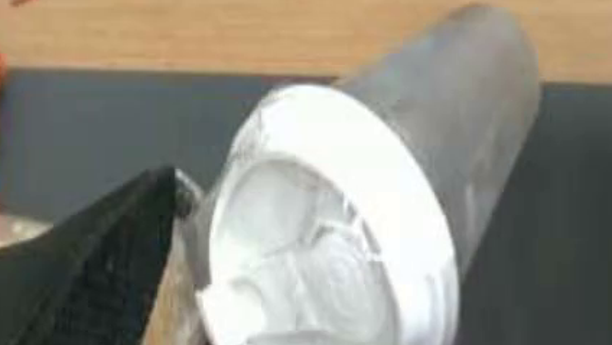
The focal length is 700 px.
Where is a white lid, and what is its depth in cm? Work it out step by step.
Location: (329, 241)
Endpoints: (208, 231), (457, 272)
Apparent size = sqrt((457 - 208)^2 + (272 - 231)^2) = 252 px
Actual size ≈ 8.4 cm
Distance = focal length * actual size / apparent size = 700 * 8.4 / 252 = 23.3 cm
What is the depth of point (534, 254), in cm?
30.7
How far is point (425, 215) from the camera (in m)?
0.220
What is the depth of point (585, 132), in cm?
36.4
